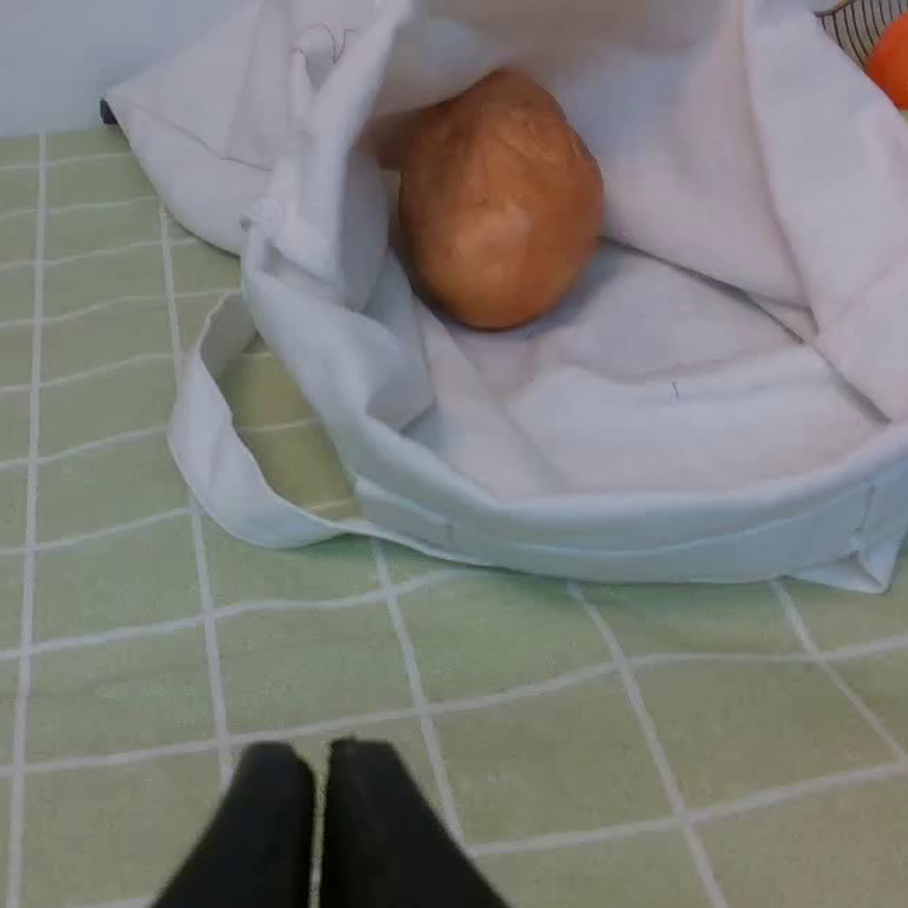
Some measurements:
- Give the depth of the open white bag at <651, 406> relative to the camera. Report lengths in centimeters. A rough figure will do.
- Close to 36 centimeters.
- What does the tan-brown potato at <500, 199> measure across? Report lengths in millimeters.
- That'd be about 63 millimeters.
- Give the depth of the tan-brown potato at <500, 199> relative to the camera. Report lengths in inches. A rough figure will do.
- Around 15 inches.
